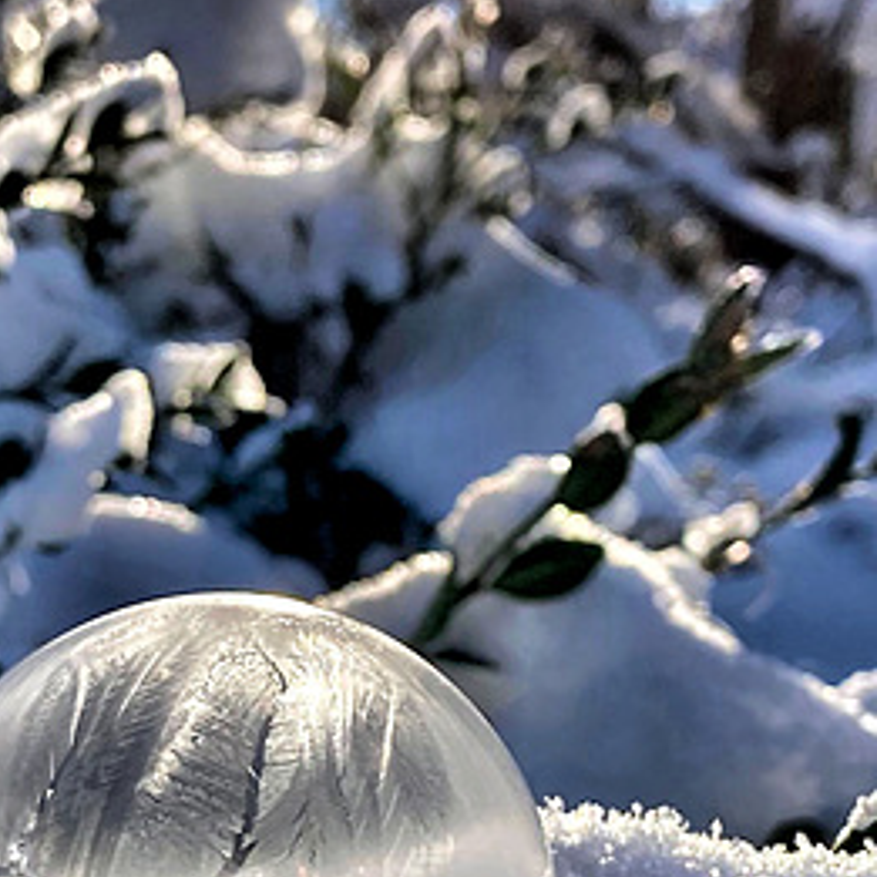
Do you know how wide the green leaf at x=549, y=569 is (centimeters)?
1.0
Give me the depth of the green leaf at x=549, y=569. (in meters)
0.434
